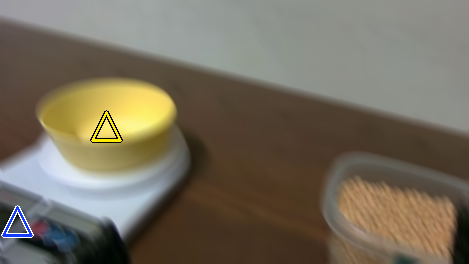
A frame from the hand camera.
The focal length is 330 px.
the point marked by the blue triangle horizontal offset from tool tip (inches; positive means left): 8.5
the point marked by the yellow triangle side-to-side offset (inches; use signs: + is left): 7.6
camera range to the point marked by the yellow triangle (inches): 14.3
